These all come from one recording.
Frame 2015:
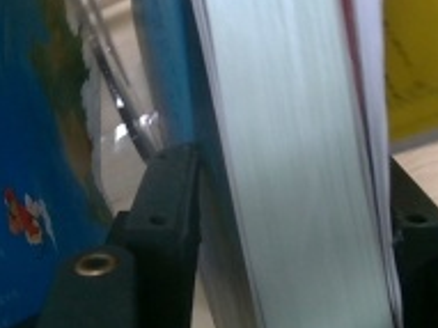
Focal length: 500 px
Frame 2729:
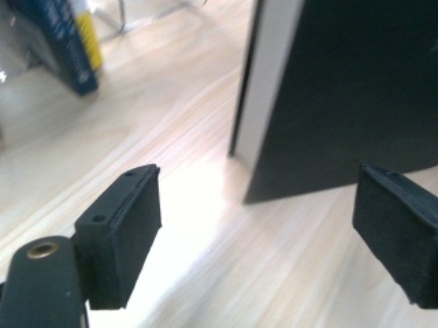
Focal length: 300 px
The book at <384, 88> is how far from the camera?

128 millimetres.

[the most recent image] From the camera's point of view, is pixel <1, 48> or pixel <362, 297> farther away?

I'd go with pixel <1, 48>.

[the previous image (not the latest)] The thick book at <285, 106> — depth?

I'd say 67 millimetres.

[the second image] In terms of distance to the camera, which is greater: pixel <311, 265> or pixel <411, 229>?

It's pixel <311, 265>.

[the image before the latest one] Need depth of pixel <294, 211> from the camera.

Depth: 69 millimetres.

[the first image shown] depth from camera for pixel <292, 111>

It's 68 millimetres away.

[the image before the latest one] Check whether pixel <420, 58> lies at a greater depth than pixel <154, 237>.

Yep

